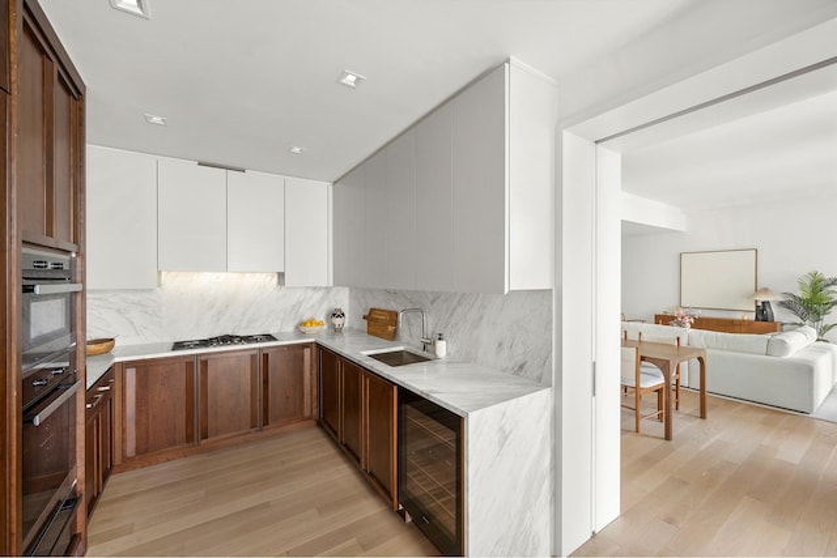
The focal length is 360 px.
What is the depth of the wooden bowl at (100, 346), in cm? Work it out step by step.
Edges: (86, 347), (115, 345)
Physical size ≈ 20.9 cm
Size in the image = √((115 − 86)² + (347 − 345)²) = 29 px
Distance = focal length × physical size / size in the image = 360 × 20.9 / 29 = 259.4 cm
